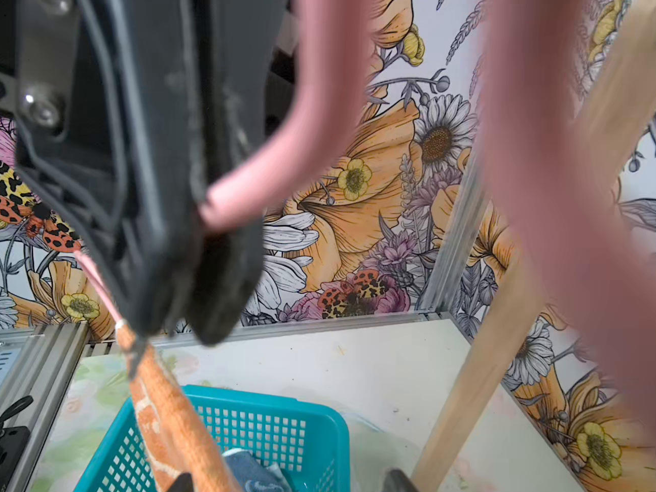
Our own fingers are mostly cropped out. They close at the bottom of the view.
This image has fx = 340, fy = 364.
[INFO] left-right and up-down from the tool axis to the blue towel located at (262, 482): Left 3.3 centimetres, then down 27.9 centimetres.
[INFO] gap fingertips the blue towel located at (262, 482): 34.6 centimetres.
